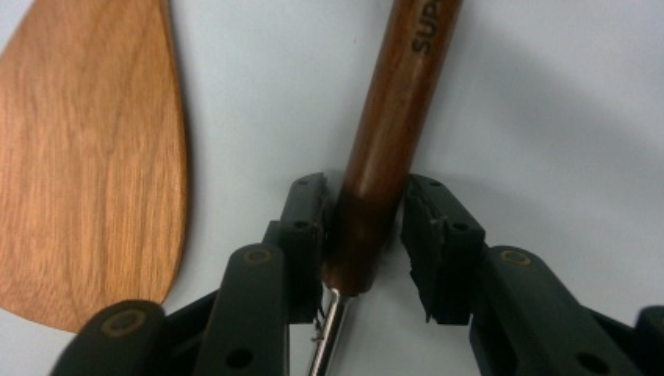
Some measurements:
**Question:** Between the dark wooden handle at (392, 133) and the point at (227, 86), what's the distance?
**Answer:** Approx. 0.054 m.

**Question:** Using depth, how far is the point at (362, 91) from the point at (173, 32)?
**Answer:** Approx. 0.060 m.

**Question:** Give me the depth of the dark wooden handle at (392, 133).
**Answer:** Approx. 0.084 m.

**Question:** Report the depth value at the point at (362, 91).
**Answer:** Approx. 0.104 m.

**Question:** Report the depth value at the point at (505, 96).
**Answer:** Approx. 0.103 m.

